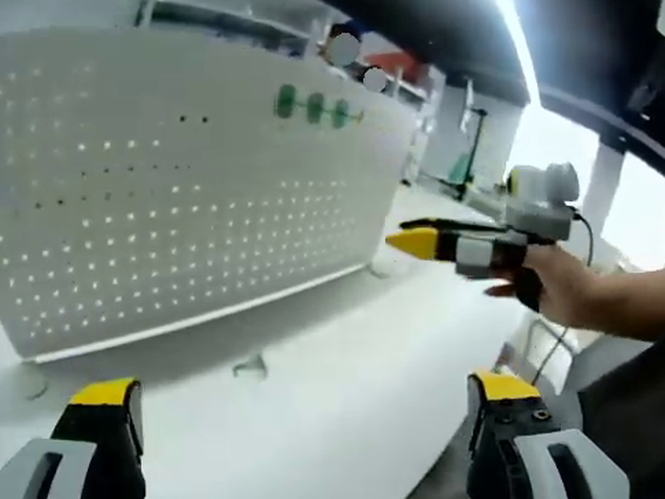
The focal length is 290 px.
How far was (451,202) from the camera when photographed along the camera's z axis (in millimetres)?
1868

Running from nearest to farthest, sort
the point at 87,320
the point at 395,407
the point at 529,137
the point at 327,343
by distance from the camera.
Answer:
1. the point at 87,320
2. the point at 395,407
3. the point at 327,343
4. the point at 529,137

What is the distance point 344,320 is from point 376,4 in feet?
12.125

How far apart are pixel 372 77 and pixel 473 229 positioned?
3.703 metres

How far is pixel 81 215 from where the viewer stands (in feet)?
0.673

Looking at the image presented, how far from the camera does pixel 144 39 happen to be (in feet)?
0.558

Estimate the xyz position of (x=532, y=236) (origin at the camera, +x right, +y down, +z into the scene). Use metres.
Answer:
(0.185, -0.011, 0.221)

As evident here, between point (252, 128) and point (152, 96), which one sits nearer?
point (152, 96)

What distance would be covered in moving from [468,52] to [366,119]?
426.4 centimetres

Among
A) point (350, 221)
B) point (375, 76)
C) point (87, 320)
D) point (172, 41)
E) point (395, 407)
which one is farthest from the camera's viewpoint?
point (375, 76)

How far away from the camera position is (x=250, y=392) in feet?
1.024

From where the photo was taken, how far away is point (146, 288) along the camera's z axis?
29.9 centimetres

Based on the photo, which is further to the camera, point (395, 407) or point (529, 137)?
point (529, 137)

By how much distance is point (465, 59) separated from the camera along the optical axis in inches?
134.95

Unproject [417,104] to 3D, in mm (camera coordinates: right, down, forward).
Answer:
(1439, -2331, 4203)

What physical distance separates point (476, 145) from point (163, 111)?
2.413 meters

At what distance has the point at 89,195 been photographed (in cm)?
20.4

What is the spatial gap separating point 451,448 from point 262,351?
0.970 ft

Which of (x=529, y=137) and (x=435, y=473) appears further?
(x=529, y=137)

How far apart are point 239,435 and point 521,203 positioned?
0.361 meters

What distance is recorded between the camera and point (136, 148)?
22.2cm

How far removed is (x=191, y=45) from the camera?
0.207m

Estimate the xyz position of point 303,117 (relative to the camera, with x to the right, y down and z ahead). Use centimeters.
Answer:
(-3.5, -17.4, 35.5)
